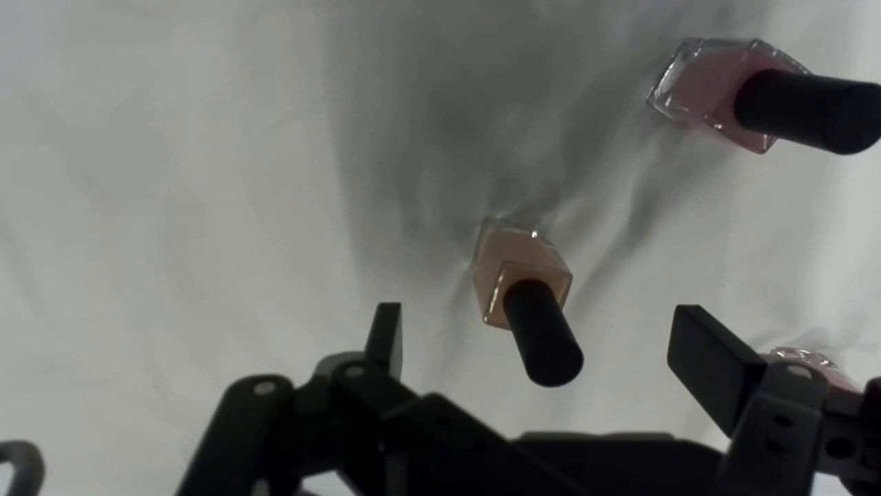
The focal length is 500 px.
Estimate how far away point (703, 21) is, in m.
0.18
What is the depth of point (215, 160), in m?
0.20
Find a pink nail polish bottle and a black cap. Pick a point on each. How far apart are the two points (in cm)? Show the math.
Pink nail polish bottle: at (735, 88), depth ~ 15.3 cm
Black cap: at (818, 111), depth ~ 12.6 cm
Difference across the image ~ 1.5 cm
Depth difference = 15.3 - 12.6 = 2.7 cm
Distance = sqrt(difference across the image**2 + depth difference**2) = sqrt(1.5**2 + 2.7**2) = 3.1 cm
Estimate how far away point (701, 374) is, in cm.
14.2
